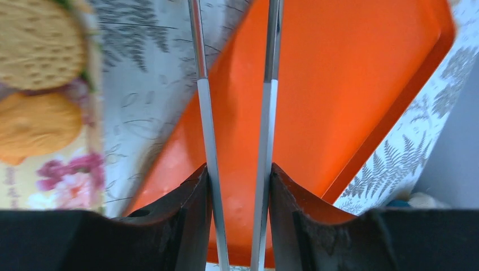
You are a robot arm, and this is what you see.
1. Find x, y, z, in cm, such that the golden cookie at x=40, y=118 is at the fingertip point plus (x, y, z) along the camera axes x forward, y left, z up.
(-2.0, 10.7, 2.9)
